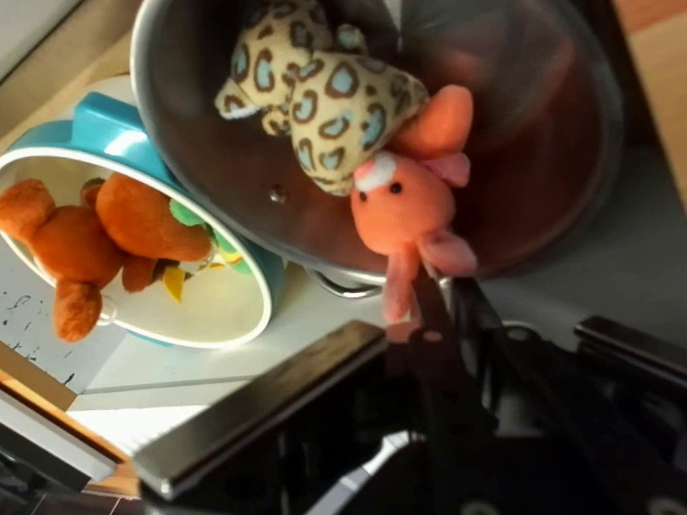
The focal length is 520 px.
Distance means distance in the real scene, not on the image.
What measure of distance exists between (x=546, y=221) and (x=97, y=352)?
0.28 metres

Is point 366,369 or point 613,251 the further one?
point 613,251

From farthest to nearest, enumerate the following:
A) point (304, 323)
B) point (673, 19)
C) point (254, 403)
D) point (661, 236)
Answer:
point (304, 323) → point (661, 236) → point (254, 403) → point (673, 19)

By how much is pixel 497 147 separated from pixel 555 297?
5.8 centimetres

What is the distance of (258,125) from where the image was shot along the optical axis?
0.626 feet

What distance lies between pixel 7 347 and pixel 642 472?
0.32 metres

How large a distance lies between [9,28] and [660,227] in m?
0.21

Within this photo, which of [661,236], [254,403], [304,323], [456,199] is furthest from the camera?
[304,323]

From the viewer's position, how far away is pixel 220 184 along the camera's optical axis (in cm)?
18.5

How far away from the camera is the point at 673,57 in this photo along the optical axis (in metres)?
0.07

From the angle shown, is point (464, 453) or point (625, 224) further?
point (625, 224)

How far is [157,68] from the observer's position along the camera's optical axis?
151 millimetres

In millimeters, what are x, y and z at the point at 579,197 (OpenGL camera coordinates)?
(67, 17, -147)

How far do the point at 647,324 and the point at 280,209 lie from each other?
12.5 centimetres

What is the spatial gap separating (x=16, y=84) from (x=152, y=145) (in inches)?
5.52

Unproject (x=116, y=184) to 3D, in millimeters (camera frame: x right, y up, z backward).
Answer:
(-91, 29, -214)

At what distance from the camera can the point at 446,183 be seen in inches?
7.11

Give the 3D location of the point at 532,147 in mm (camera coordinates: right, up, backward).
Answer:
(61, 36, -167)

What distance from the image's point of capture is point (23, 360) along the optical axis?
0.30 metres

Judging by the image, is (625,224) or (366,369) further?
(625,224)

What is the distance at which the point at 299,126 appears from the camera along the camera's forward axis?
0.17 metres

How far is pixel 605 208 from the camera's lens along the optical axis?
16.0cm

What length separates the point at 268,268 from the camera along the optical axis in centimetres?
21.2
